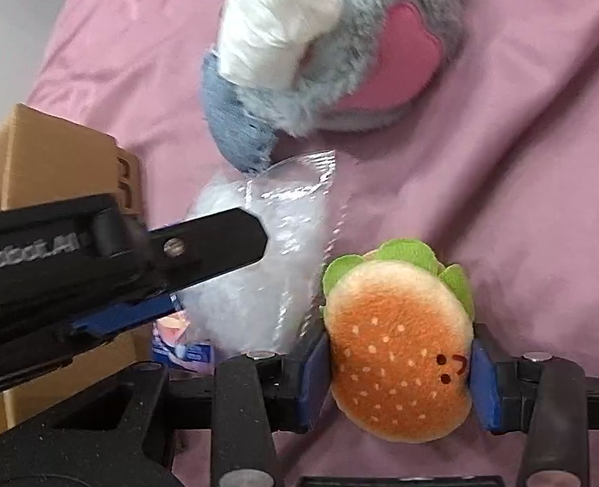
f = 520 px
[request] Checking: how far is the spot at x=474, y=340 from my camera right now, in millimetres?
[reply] 118mm.
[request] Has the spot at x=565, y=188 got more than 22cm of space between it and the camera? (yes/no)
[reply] No.
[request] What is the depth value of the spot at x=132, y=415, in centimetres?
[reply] 7.8cm.
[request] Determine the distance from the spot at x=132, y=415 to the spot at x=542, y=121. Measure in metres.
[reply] 0.154m.
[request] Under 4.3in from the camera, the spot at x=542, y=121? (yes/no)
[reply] No.
